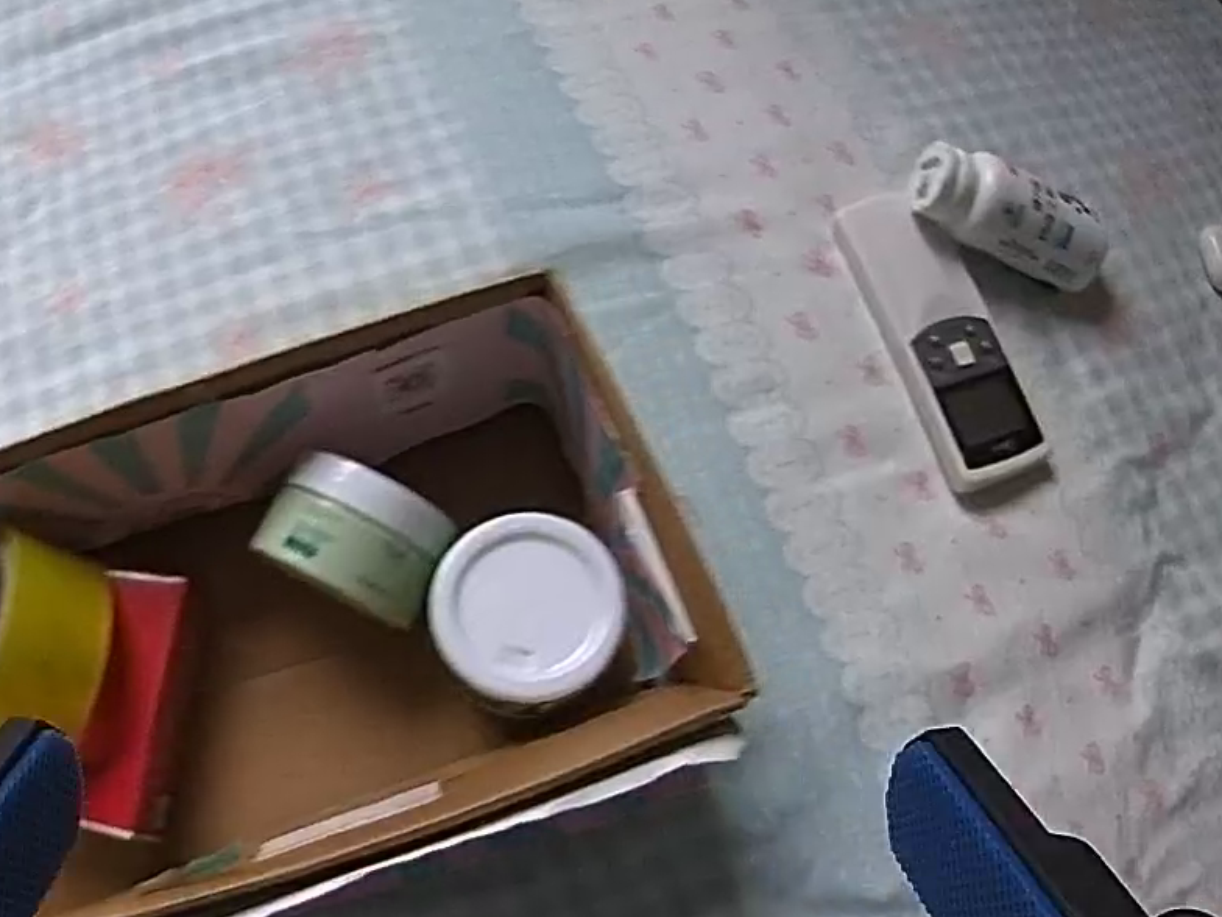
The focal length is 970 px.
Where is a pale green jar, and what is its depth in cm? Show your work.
Pixel: (351, 537)
Edge pixels: (277, 492), (432, 577)
Apparent size = sqrt((432 - 277)^2 + (577 - 492)^2) = 177 px
Physical size: about 6.6 cm
Distance from the camera = focal length * physical size / apparent size = 970 * 6.6 / 177 = 36.2 cm
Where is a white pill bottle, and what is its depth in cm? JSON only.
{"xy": [1013, 214], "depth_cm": 42.4}
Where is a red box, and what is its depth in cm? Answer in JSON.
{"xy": [147, 697], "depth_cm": 35.6}
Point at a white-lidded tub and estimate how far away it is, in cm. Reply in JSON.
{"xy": [524, 604], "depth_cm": 35.2}
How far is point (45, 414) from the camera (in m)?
0.45
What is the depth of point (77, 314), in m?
0.47
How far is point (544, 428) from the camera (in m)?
0.43
